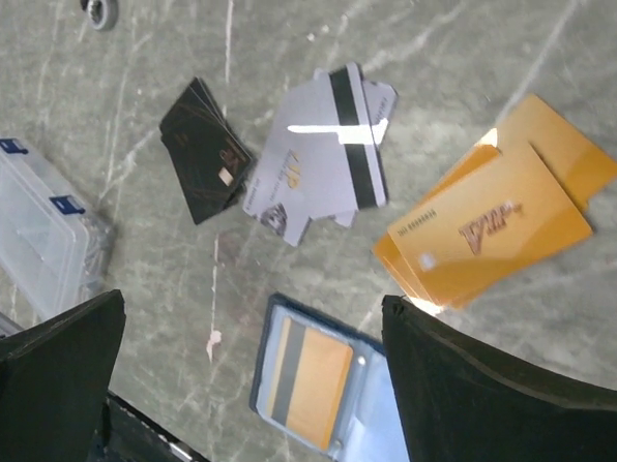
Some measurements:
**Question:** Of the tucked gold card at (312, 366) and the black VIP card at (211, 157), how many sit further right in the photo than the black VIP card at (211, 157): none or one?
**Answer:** One

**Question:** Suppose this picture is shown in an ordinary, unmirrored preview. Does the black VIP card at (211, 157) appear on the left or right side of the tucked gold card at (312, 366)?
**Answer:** Left

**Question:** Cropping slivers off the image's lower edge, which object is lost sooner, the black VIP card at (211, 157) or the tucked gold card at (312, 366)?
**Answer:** The tucked gold card

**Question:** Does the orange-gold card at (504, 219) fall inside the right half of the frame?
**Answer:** Yes

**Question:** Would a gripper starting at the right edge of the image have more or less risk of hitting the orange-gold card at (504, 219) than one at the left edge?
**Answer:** More

